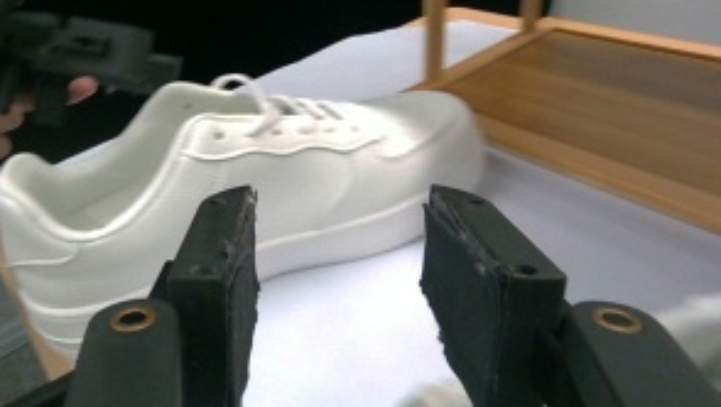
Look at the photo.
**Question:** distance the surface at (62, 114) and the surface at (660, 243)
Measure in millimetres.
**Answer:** ~346 millimetres

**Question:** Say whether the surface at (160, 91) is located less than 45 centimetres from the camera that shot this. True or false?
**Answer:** True

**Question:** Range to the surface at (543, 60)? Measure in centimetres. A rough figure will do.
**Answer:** ~49 centimetres

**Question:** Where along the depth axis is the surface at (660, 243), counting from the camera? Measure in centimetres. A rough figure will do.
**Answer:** ~31 centimetres

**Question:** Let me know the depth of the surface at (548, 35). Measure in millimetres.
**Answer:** ~534 millimetres

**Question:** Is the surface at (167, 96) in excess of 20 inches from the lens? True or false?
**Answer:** False

